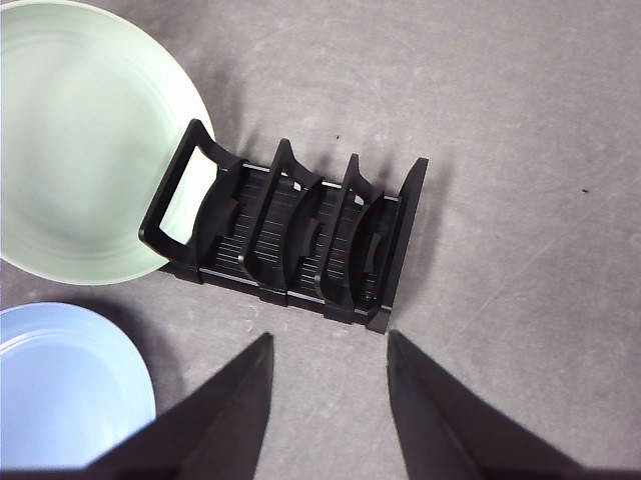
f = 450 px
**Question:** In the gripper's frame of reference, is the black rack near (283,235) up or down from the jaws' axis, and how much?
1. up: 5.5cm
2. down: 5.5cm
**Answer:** 2. down: 5.5cm

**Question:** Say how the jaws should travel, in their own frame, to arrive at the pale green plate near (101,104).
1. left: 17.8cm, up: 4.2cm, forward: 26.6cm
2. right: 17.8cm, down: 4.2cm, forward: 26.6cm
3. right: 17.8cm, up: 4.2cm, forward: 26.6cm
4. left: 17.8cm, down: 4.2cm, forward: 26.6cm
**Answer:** 1. left: 17.8cm, up: 4.2cm, forward: 26.6cm

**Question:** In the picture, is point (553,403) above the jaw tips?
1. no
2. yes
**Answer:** 1. no

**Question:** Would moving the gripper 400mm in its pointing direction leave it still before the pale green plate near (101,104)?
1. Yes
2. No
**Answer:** 2. No

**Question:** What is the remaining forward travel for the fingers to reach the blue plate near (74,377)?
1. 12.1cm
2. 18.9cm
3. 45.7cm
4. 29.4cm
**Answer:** 2. 18.9cm

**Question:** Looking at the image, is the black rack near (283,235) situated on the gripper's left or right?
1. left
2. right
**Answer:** 1. left

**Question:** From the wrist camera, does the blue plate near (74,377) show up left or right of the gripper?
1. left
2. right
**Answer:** 1. left

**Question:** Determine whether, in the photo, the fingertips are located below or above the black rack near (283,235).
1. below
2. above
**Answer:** 1. below

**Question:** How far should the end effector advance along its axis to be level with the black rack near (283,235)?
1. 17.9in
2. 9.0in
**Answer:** 2. 9.0in

